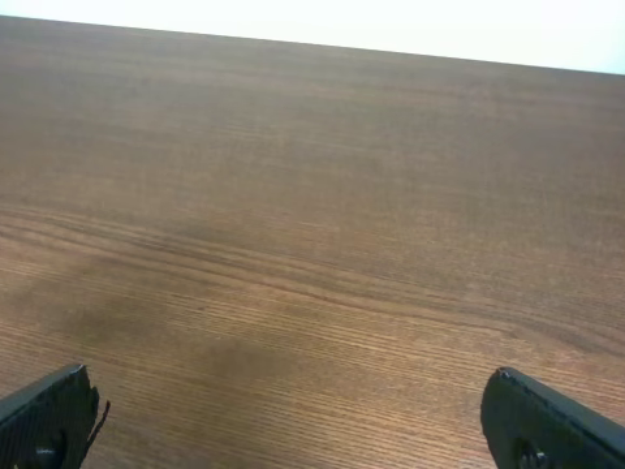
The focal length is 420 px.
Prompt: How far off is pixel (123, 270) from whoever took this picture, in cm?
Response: around 28.5 centimeters

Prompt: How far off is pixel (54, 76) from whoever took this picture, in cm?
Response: around 48.3 centimeters

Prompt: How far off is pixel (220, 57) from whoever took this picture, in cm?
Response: around 53.5 centimeters

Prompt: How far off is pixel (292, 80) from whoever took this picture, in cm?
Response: around 49.8 centimeters

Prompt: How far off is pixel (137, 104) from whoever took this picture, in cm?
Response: around 44.5 centimeters

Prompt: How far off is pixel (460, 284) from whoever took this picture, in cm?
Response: around 29.3 centimeters

